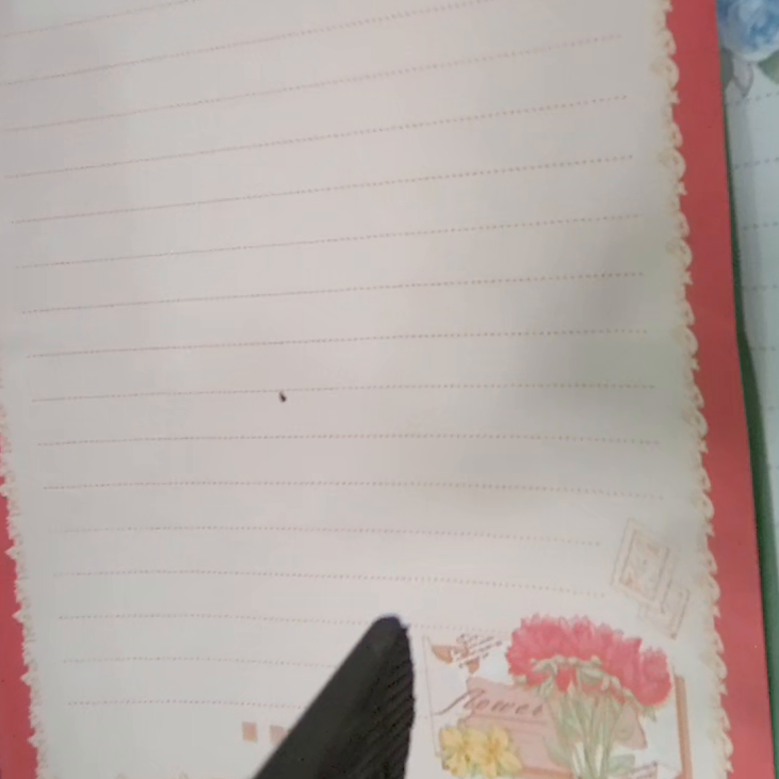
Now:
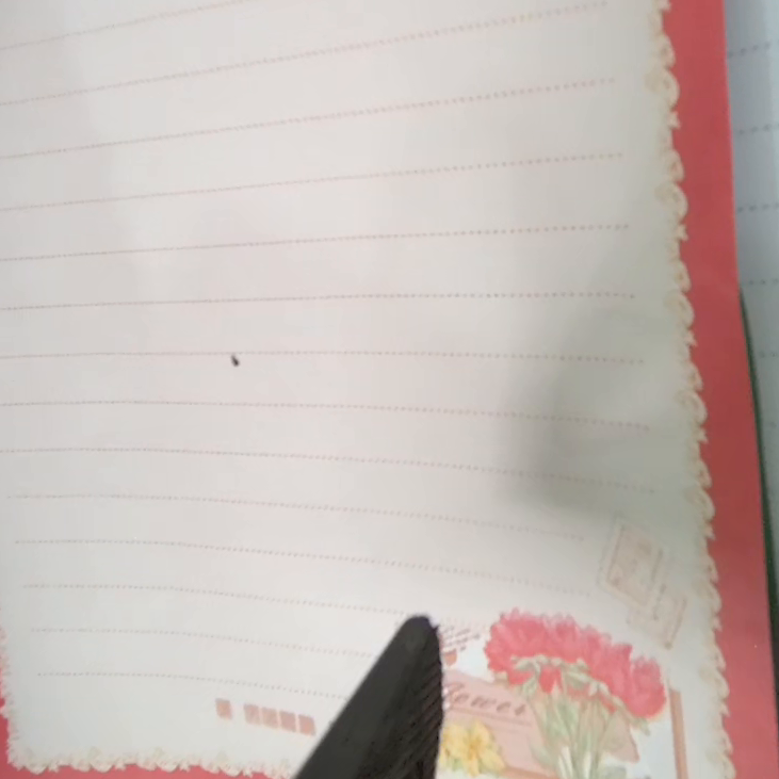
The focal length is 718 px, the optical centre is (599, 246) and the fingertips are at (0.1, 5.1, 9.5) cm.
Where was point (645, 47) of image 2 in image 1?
[658, 131]
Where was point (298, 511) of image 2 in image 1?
[334, 534]
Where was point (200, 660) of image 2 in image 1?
[230, 684]
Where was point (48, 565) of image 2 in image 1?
[85, 597]
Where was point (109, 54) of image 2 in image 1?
[174, 129]
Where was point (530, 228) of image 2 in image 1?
[556, 276]
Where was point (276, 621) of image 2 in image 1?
[304, 642]
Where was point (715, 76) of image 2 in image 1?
[716, 158]
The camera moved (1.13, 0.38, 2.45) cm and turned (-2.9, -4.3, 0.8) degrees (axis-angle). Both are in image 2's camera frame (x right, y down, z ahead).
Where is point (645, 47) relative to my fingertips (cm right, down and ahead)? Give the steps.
Same point in image 1: (658, 131)
Lens distortion: small, but non-square pixels can throw off triangulation
Depth by eye ≈ 9.1 cm
Right of the camera ≈ 0.6 cm
Down from the camera ≈ -2.3 cm
Offset = (right, down, depth) − fingertips = (0.6, -2.3, 9.1) − (0.1, 5.1, 9.5) = (0.5, -7.4, -0.4) cm
Between the fingers? no
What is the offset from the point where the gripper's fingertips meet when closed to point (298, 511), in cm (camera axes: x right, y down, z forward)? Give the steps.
Same point in image 1: (334, 534)
Lens distortion: small
Corrected for the turn = (334, 534) rotated by (2.9, 4.3, -0.8) degrees = (402, 489)
Disparity in x = 402 − 298 = 104 px
Pixels from centre = 402 − 599 = -197 px
Depth = (focal length × move right − pixels from centre × move ahead) ÷ disparity = (718 × 1.13 − (-197) × 2.45) ÷ 104 = (811.34 − (-482.65)) ÷ 104 = 1293.99 ÷ 104 = 12.4 cm
Right of the camera ≈ -5.2 cm
Down from the camera ≈ 4.3 cm
Offset = (right, down, depth) − fingertips = (-5.2, 4.3, 12.4) − (0.1, 5.1, 9.5) = (-5.3, -0.8, 2.9) cm
Between the fingers? no
